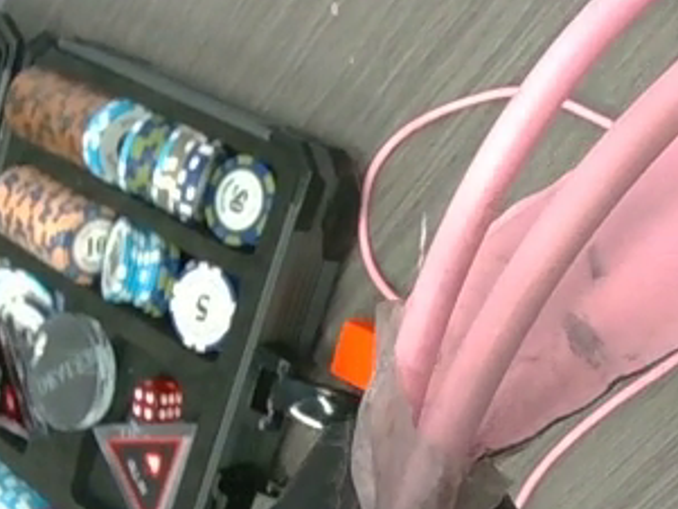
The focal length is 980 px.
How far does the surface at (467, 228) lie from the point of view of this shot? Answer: 108 mm
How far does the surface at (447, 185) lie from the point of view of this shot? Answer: 433 mm
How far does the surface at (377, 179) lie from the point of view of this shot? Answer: 456 mm
